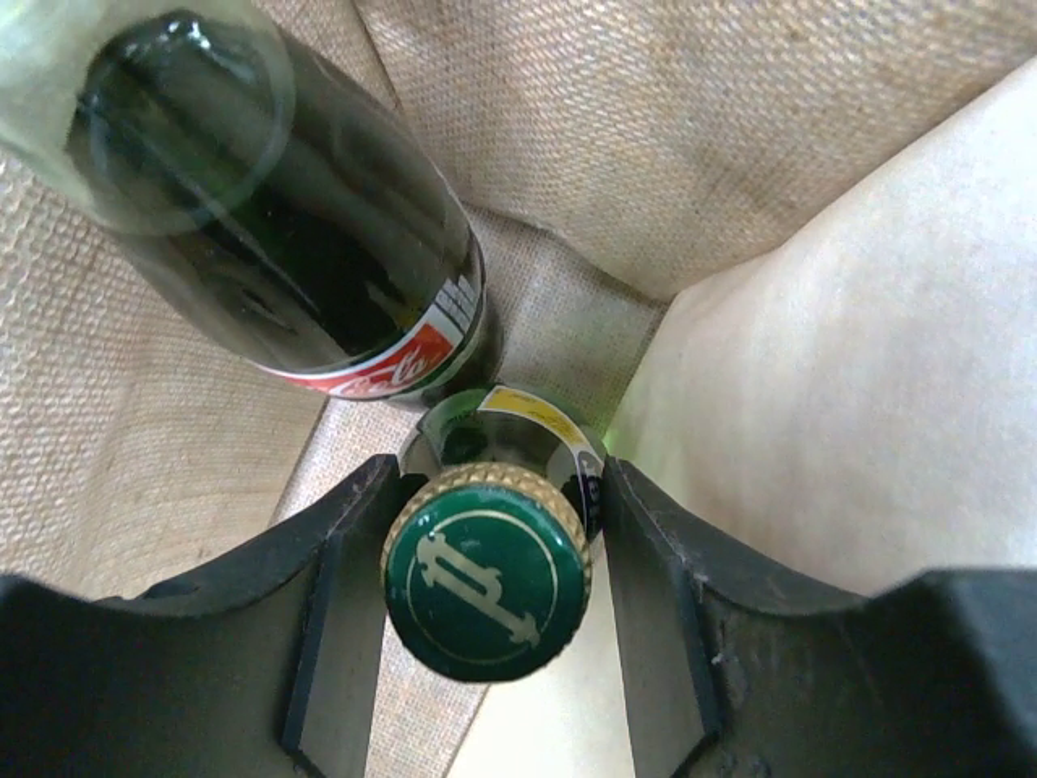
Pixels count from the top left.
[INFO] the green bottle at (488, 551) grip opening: 31 mm
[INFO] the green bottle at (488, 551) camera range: 100 mm
